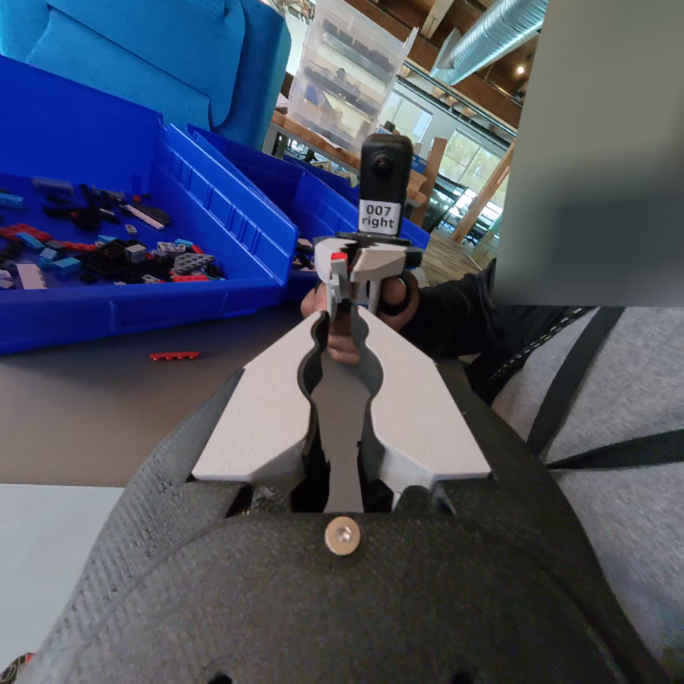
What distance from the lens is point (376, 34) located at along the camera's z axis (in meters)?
1.250

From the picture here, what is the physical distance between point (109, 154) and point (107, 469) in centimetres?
37.8

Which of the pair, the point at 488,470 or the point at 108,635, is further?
the point at 488,470

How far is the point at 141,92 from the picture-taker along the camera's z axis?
0.391 meters

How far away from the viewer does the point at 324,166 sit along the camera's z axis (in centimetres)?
287.7

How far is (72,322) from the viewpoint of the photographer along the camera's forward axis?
169 mm

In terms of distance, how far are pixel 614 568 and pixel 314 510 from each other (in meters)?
0.173

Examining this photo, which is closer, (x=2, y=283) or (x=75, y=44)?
(x=2, y=283)

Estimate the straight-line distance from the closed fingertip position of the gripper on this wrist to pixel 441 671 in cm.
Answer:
13.0

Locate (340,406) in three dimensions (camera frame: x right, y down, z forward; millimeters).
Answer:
(-1, 60, 266)

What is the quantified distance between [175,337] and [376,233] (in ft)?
0.700

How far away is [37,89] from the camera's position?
278mm

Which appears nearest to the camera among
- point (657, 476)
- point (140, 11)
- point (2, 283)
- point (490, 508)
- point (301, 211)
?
point (490, 508)

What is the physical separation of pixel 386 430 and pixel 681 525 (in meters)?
0.185

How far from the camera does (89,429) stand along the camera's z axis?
0.164m

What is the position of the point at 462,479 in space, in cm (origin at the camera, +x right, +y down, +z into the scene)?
(2.7, 3.0, 6.4)

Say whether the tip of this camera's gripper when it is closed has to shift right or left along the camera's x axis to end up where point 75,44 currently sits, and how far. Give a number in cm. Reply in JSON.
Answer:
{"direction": "left", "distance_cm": 33.6}

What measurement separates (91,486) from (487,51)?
18.116 feet

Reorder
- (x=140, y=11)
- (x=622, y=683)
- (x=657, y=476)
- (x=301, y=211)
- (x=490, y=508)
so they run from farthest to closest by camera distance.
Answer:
(x=301, y=211)
(x=140, y=11)
(x=657, y=476)
(x=490, y=508)
(x=622, y=683)

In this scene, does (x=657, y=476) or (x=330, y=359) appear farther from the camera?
(x=330, y=359)

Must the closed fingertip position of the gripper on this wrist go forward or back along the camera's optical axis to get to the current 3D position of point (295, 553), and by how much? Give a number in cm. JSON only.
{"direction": "back", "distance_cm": 10.4}

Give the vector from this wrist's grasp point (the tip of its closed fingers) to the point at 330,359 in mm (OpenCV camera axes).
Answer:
(-12, 35, 159)

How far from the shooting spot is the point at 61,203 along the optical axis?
29.9 cm

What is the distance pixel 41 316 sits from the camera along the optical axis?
0.156 meters

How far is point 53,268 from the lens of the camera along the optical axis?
23.0 cm

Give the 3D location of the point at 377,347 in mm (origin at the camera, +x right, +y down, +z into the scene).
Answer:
(13, 2, 104)

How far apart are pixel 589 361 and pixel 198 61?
56.4 centimetres
